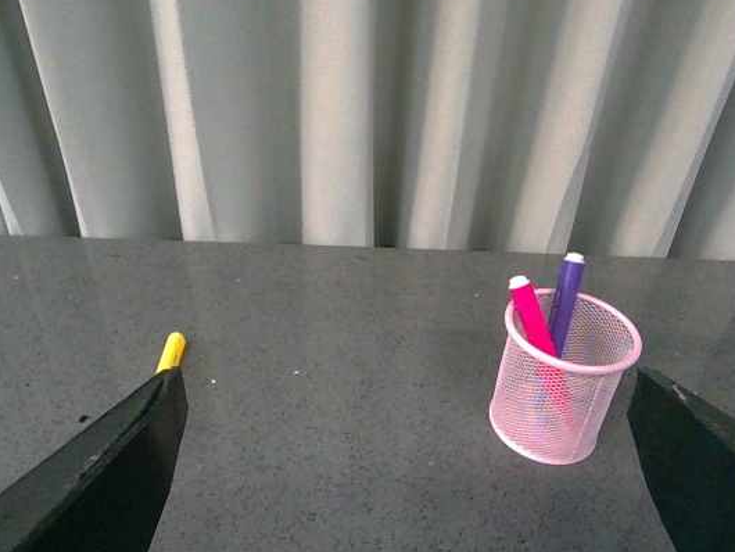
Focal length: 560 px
How far does pixel 678,67 sit from pixel 315,408? Answer in cm. Number only. -> 50.2
In this picture, how far from the camera is pixel 678,67? Answer in cm. Number only. -> 57.4
Length of the straight line joining pixel 667,192 and pixel 646,207? Answer in cm. Number only. -> 2.7
Which one is more distant from the lens: pixel 315,408 or pixel 646,207? -> pixel 646,207
Tell me how far into the scene pixel 477,68 sits, measured from the camera. Answer in cm. Number only. -> 55.7
What distance separates pixel 218,257 from the camera? Answer in cm. Number only. -> 63.1
Find the distance between pixel 372,190 and the camera. Answer in cm. Number only. -> 63.7
